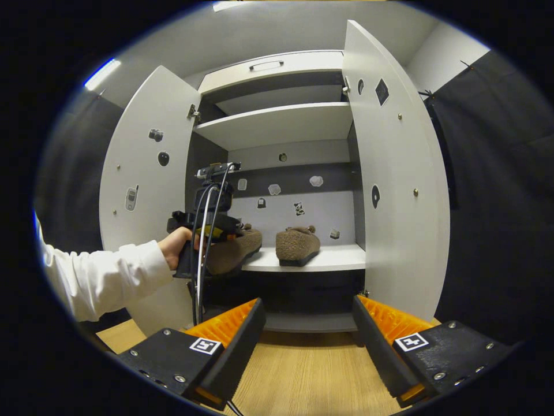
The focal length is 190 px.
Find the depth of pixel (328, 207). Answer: roughly 26 inches
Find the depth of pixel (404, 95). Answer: roughly 5 inches
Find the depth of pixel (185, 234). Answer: roughly 11 inches
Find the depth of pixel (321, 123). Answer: roughly 20 inches
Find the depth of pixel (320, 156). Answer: roughly 26 inches
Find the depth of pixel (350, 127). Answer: roughly 21 inches
